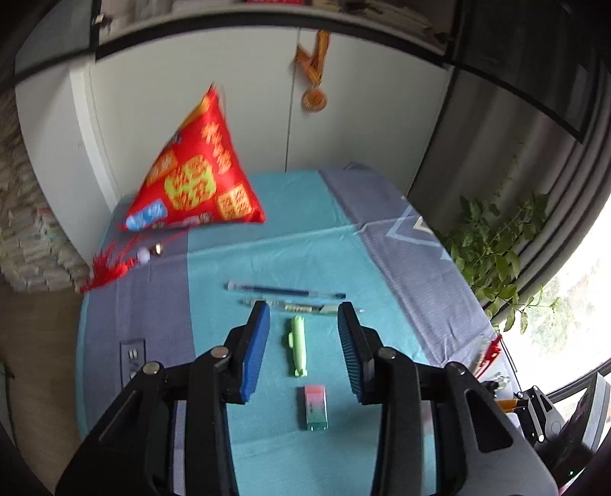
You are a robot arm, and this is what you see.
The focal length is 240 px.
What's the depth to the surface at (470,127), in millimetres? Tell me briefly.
The camera is separated from the surface at (470,127) by 586 millimetres.

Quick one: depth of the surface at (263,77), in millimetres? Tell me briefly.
Relative to the camera, the surface at (263,77) sits at a depth of 443 millimetres.

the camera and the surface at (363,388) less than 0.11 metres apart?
Yes

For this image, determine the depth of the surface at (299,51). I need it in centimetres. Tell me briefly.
Relative to the camera, the surface at (299,51) sits at a depth of 40.9 centimetres.

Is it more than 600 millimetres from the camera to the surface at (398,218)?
No

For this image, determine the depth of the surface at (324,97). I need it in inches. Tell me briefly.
The distance between the lens and the surface at (324,97) is 19.9 inches.

